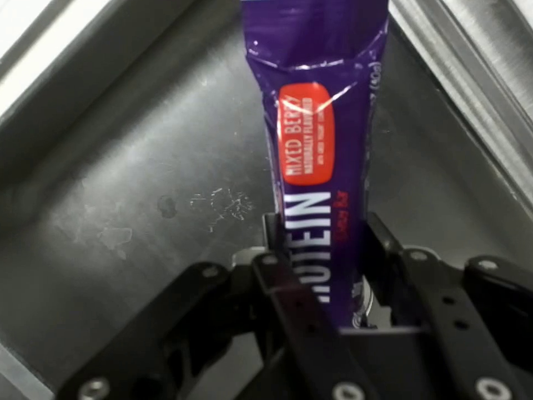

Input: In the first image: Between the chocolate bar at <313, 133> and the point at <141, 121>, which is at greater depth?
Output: the point at <141, 121>
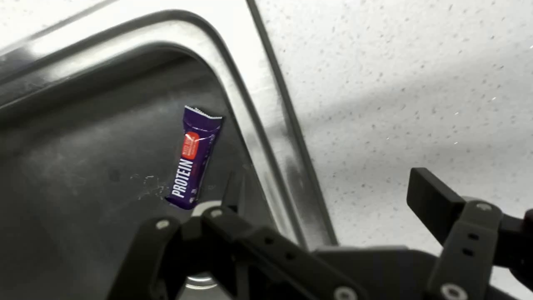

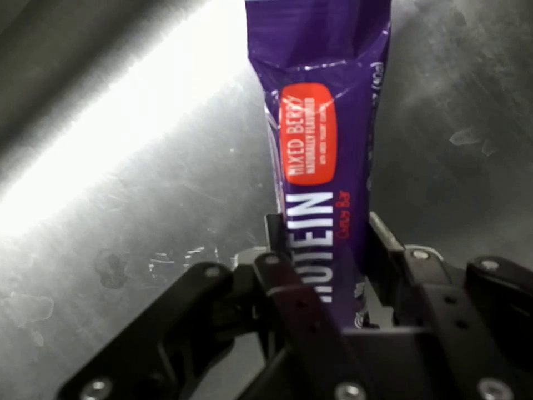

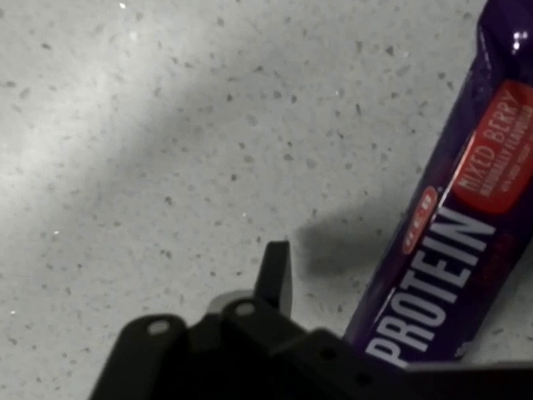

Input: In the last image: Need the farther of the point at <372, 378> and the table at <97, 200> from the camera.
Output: the table at <97, 200>
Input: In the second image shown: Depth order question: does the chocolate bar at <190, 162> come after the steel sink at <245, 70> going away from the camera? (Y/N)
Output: Y
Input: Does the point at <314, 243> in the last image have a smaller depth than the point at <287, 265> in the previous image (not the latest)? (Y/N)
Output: N
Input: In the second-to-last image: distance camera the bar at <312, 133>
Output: roughly 0.134m
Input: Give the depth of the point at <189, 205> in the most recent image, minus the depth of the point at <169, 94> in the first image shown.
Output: -0.191m
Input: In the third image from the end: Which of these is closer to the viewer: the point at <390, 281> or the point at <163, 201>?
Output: the point at <390, 281>
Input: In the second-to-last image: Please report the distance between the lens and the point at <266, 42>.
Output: roughly 0.124m
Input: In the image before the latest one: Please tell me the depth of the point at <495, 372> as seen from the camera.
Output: roughly 0.075m
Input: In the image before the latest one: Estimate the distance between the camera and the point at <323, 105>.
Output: roughly 0.130m
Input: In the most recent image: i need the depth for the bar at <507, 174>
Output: roughly 0.126m
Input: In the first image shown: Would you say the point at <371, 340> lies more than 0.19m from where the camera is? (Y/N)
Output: N
